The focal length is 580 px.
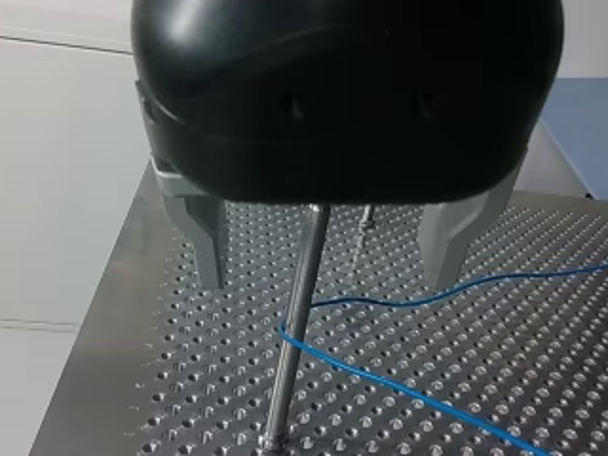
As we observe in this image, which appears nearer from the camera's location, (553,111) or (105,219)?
(553,111)

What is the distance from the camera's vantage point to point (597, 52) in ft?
4.22

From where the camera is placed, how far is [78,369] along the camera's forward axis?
364mm

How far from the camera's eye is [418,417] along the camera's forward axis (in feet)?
1.24

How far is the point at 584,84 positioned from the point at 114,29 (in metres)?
0.98

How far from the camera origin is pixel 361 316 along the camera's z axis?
0.48m

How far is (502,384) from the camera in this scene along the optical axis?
42.2 centimetres

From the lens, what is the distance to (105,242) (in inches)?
50.38

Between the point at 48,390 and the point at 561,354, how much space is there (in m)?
1.10

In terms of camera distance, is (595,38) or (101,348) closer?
(101,348)

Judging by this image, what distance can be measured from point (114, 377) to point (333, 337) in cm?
16.3

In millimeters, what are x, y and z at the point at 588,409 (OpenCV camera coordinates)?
(201, 129, 414)

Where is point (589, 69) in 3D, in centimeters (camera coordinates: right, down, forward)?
(62.7, -34.8, 130.7)

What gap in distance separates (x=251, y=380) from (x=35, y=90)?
3.110ft

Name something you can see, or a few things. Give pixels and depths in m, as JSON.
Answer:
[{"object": "perforated table", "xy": [179, 379], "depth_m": 0.371}, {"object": "upright post", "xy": [293, 333], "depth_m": 0.296}]

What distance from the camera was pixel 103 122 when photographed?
3.772ft

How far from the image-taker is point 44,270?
1.30m

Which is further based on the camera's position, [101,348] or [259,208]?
[259,208]
